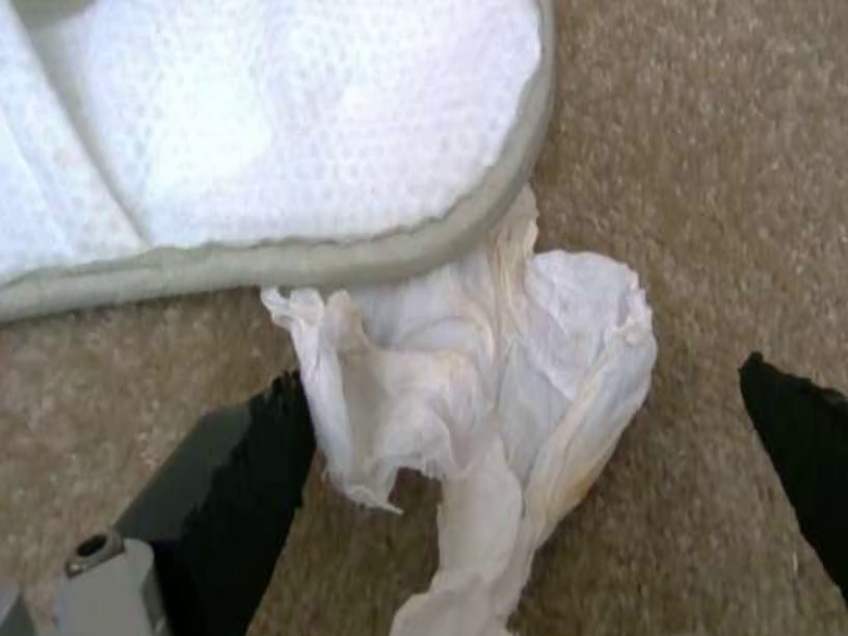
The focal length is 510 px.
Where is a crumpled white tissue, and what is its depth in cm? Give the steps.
Location: (488, 416)
Edges: (334, 485), (652, 374)
Size in the image = √((652 - 334)² + (485 - 374)²) = 337 px
True size ≈ 7.9 cm
Distance = focal length × true size / size in the image = 510 × 7.9 / 337 = 12.0 cm
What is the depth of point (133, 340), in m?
0.135
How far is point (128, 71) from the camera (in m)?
0.127
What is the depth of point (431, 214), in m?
0.118
